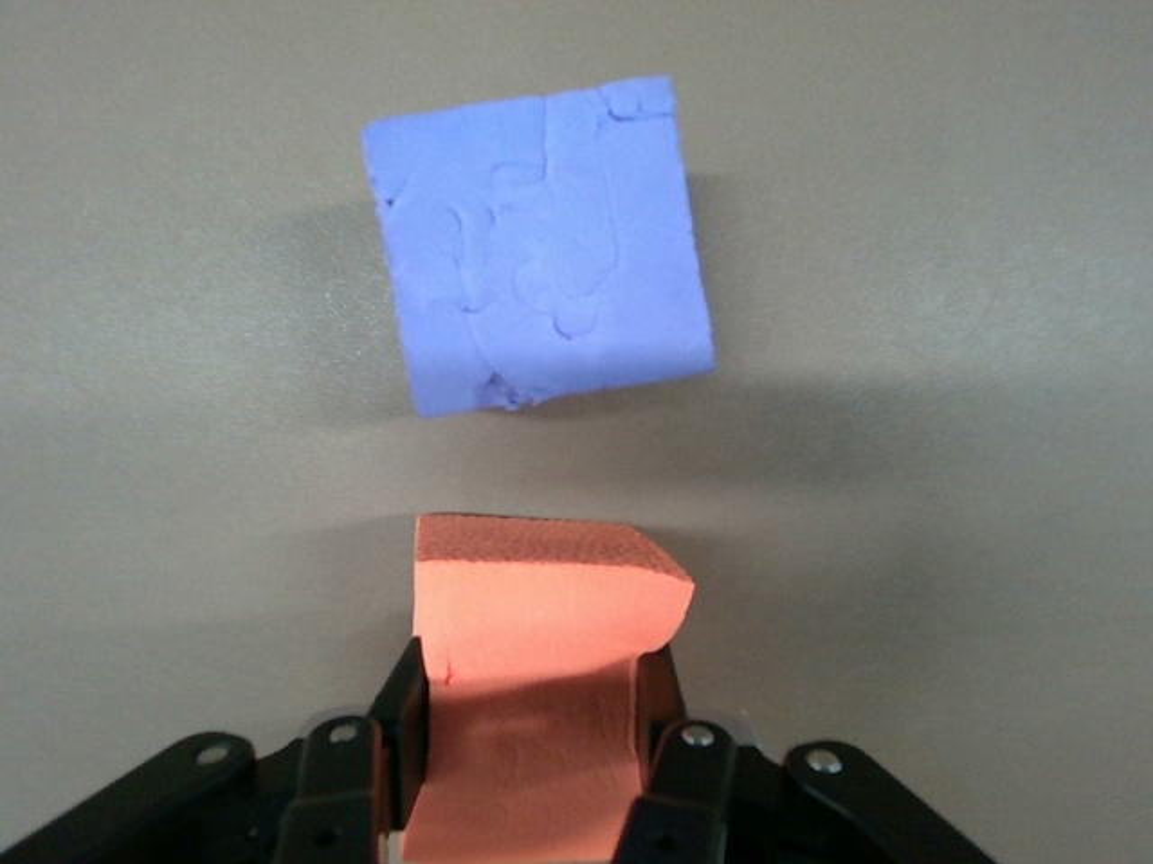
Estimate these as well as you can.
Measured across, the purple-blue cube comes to 5.9 cm.
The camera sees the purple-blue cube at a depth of 13.6 cm.
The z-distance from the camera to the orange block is 14.3 cm.
